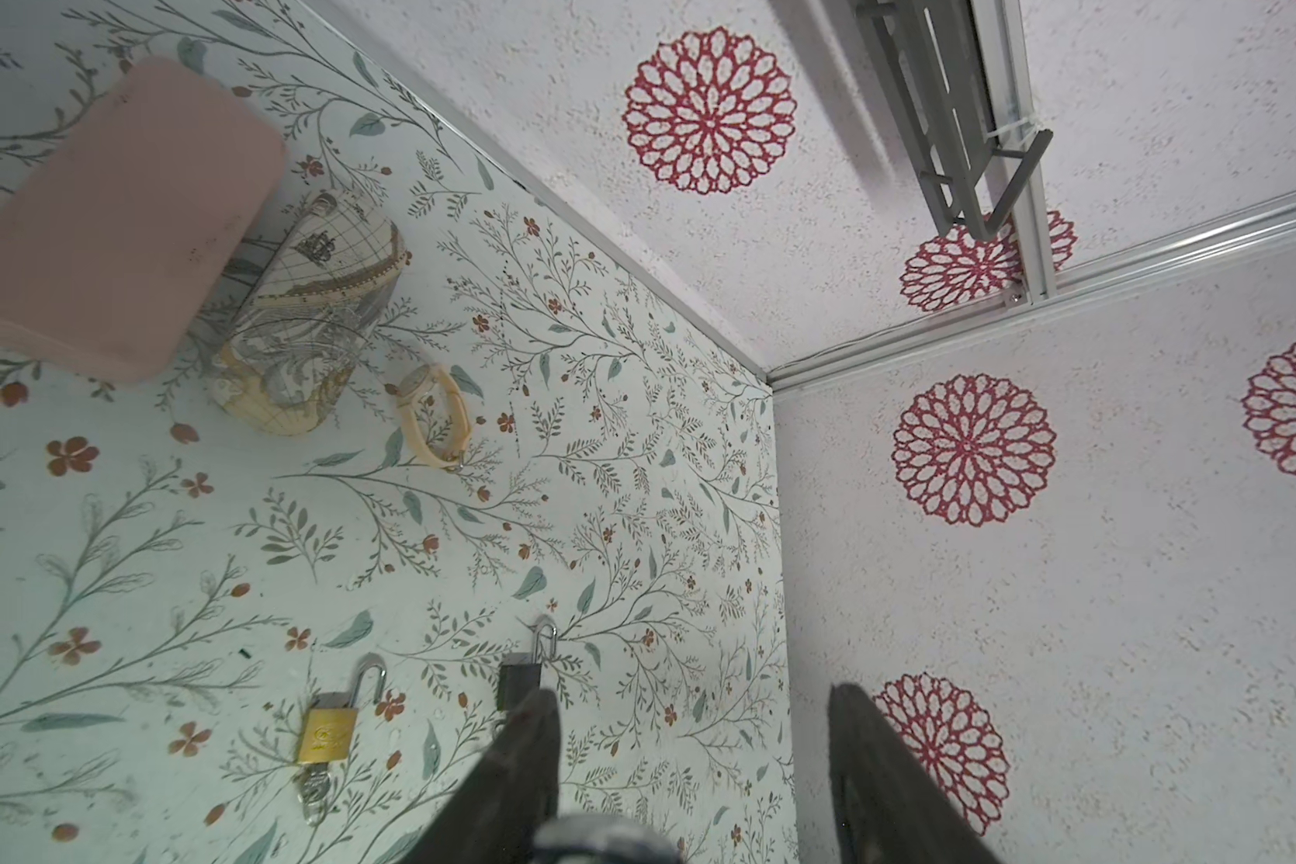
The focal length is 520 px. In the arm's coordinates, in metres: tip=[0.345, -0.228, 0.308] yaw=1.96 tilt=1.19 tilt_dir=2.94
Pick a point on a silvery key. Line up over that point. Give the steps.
Silvery key: at (310, 789)
Going straight down, the gripper lands at: (186, 686)
Error right in the picture ≈ 0.066 m
Error up in the picture ≈ -0.049 m
Picture right, in the arm's axes = (cos(yaw), sin(yaw)) = (cos(1.96), sin(1.96)) = (-0.379, 0.925)
Picture up, in the arm's axes = (-sin(yaw), cos(yaw)) = (-0.925, -0.379)
Move = error right × picture right + error up × picture up = 0.066 × (-0.379, 0.925) + (-0.049) × (-0.925, -0.379) = (0.020, 0.080) m
New position = tip + move = (0.345, -0.228) + (0.020, 0.080) = (0.365, -0.148) m
Length of the move = √(0.020² + 0.080²) = 0.082 m
Already lined up (within 0.02 m)? 0.082 ≥ 0.02, so no
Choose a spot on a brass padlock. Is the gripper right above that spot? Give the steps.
Brass padlock: at (326, 733)
Going straight down, the gripper lands at: (186, 686)
Error right in the picture ≈ 0.065 m
Error up in the picture ≈ -0.023 m
Picture right, in the arm's axes = (cos(yaw), sin(yaw)) = (cos(1.96), sin(1.96)) = (-0.379, 0.925)
Picture up, in the arm's axes = (-sin(yaw), cos(yaw)) = (-0.925, -0.379)
Move = error right × picture right + error up × picture up = 0.065 × (-0.379, 0.925) + (-0.023) × (-0.925, -0.379) = (-0.003, 0.069) m
New position = tip + move = (0.345, -0.228) + (-0.003, 0.069) = (0.342, -0.159) m
Length of the move = √((-0.003)² + 0.069²) = 0.069 m
Lined up (within 0.02 m)? 0.069 ≥ 0.02, so no
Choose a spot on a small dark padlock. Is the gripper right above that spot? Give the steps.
Small dark padlock: at (516, 681)
Going straight down, the gripper lands at: (186, 686)
Error right in the picture ≈ 0.184 m
Error up in the picture ≈ -0.001 m
Picture right, in the arm's axes = (cos(yaw), sin(yaw)) = (cos(1.96), sin(1.96)) = (-0.379, 0.925)
Picture up, in the arm's axes = (-sin(yaw), cos(yaw)) = (-0.925, -0.379)
Move = error right × picture right + error up × picture up = 0.184 × (-0.379, 0.925) + (-0.001) × (-0.925, -0.379) = (-0.069, 0.171) m
New position = tip + move = (0.345, -0.228) + (-0.069, 0.171) = (0.276, -0.057) m
Length of the move = √((-0.069)² + 0.171²) = 0.184 m
Lined up (within 0.02 m)? 0.184 ≥ 0.02, so no
